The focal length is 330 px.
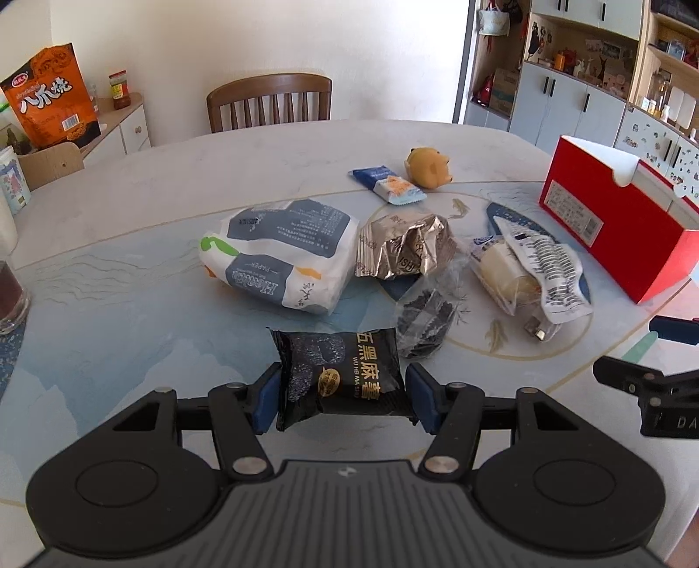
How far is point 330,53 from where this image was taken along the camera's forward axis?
41.78 inches

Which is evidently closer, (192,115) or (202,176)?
(202,176)

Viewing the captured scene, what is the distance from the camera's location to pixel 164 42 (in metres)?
0.79

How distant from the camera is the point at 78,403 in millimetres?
180

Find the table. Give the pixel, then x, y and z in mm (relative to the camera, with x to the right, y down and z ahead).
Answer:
[130,219], at (-269, -89, 341)

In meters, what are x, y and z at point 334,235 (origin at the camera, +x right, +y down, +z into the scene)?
(-0.007, -0.041, 0.247)

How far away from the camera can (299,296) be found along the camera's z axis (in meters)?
0.22

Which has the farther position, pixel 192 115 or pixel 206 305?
pixel 192 115

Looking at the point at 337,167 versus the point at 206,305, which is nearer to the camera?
the point at 206,305

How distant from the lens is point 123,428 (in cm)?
6.7

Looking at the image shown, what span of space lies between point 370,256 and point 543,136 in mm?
2138

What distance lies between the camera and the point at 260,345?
22.5cm

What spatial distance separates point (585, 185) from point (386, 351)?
0.36m

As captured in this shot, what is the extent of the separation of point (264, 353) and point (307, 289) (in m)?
0.06

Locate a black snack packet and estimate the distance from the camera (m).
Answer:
(343,375), 0.127 m

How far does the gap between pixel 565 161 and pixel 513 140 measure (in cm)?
31.9

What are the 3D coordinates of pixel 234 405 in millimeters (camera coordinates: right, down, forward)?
(-31, 33, 85)

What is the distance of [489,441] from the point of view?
0.563 feet

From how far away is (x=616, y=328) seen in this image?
0.24m
